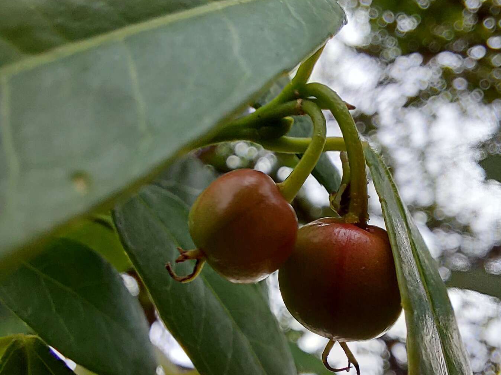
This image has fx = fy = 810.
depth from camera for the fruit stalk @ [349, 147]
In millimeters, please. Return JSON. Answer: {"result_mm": 69}
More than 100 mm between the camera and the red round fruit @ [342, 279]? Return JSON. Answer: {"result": false}
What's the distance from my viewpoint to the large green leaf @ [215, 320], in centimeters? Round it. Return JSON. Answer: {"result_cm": 9}
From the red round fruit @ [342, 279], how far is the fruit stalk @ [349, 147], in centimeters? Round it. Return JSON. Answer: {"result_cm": 1}
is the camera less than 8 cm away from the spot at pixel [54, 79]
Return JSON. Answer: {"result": true}
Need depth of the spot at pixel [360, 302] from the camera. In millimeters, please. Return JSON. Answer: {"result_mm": 66}
